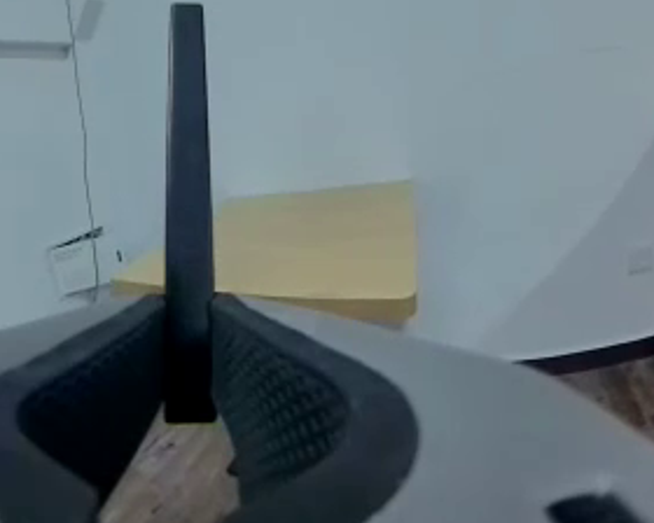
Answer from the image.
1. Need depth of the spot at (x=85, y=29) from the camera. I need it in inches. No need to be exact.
37 inches
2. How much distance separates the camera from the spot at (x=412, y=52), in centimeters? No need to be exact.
89 centimeters
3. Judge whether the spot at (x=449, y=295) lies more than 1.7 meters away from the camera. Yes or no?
No
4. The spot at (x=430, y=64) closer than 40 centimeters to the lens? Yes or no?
No
